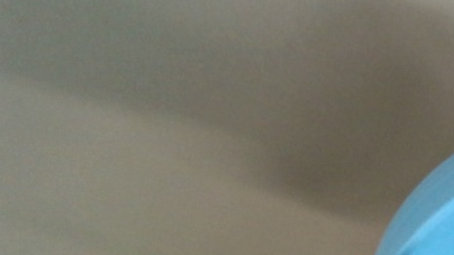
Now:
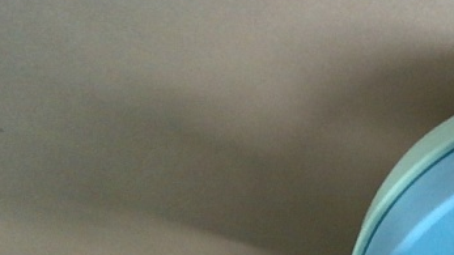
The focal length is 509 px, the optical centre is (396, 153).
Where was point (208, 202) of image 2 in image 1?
out of view
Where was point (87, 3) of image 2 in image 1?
[375, 201]
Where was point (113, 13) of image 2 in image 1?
[388, 205]
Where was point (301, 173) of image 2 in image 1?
out of view
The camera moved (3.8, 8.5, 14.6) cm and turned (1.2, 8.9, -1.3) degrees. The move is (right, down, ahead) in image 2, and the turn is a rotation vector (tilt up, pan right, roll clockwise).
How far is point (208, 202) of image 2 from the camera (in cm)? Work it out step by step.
Same point in image 1: out of view, so can't triangulate
Depth ≈ 19.8 cm
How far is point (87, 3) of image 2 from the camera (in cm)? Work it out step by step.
Same point in image 1: (375, 201)
Lens distortion: too large to triangulate
Depth ≈ 16.4 cm
